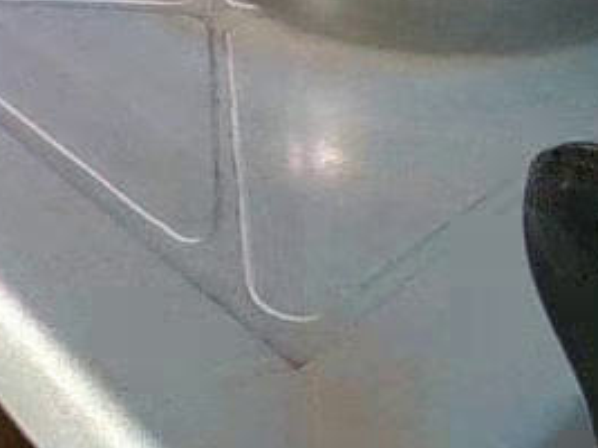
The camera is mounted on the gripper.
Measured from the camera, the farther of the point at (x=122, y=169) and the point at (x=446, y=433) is the point at (x=122, y=169).
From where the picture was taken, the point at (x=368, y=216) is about 170mm away.
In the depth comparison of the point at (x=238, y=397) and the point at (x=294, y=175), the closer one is the point at (x=238, y=397).
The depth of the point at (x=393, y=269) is 160mm.
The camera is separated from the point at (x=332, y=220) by 169mm.
